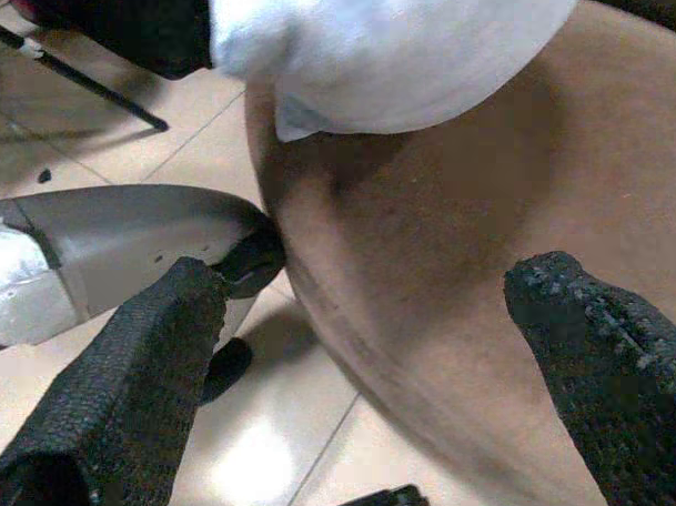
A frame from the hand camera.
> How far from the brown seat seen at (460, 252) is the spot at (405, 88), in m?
Estimated: 0.168 m.
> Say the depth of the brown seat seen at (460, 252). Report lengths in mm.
The depth is 347 mm.
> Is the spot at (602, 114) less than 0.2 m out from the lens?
no
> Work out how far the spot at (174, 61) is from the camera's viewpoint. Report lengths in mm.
I'd estimate 957 mm.
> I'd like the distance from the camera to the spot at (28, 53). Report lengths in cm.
The depth is 72.1 cm.
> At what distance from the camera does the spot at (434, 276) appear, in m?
Somewhere near 0.343 m.
